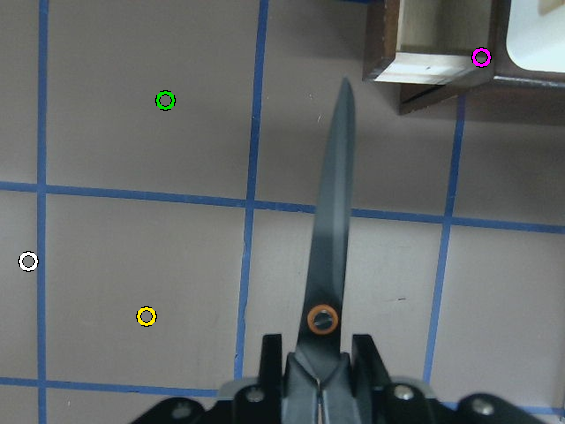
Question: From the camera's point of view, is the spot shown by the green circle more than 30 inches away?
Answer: No

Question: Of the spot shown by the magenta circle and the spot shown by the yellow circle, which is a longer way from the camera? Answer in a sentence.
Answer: Of the spot shown by the magenta circle and the spot shown by the yellow circle, the more remote from the camera is the spot shown by the yellow circle.

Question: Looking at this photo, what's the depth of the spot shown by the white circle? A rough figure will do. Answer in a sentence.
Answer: The estimated depth of the spot shown by the white circle from the camera is 19 inches.

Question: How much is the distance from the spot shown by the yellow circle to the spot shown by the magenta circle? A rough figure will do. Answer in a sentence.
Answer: The distance of the spot shown by the yellow circle from the spot shown by the magenta circle is about 17 inches.

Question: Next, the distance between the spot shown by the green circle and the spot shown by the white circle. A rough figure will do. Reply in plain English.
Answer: Straight-line distance, the spot shown by the green circle to the spot shown by the white circle: 10 inches.

